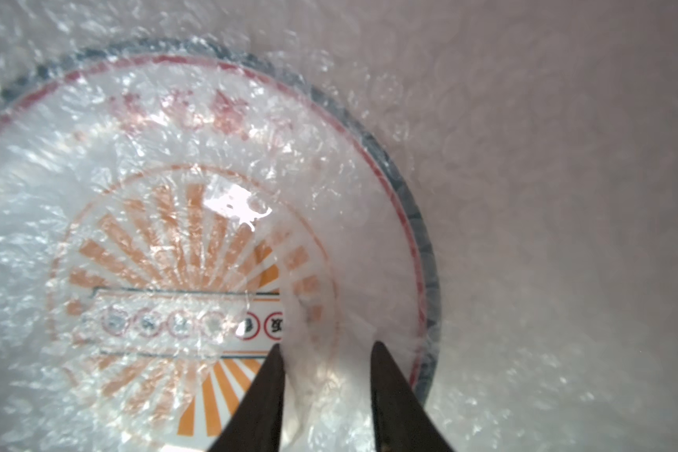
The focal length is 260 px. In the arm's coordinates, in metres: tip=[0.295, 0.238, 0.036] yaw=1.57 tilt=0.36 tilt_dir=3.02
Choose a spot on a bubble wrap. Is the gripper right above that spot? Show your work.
Bubble wrap: pixel (321, 168)
Spot straight below the gripper: (319, 329)
Gap right in the image ≈ 0.000 m
Gap up in the image ≈ 0.066 m
Image right, in the arm's axes = (cos(yaw), sin(yaw)) = (cos(1.57), sin(1.57)) = (0.001, 1.000)
Image up, in the arm's axes = (-sin(yaw), cos(yaw)) = (-1.000, 0.001)
Move = gap right * image right + gap up * image up = 0.000 * (0.001, 1.000) + 0.066 * (-1.000, 0.001) = (-0.066, 0.000) m
New position = tip + move = (0.295, 0.238) + (-0.066, 0.000) = (0.229, 0.238) m
Length of the move = sqrt((-0.066)^2 + 0.000^2) = 0.066 m
Lined up (within 0.02 m)? 0.066 >= 0.02, so no
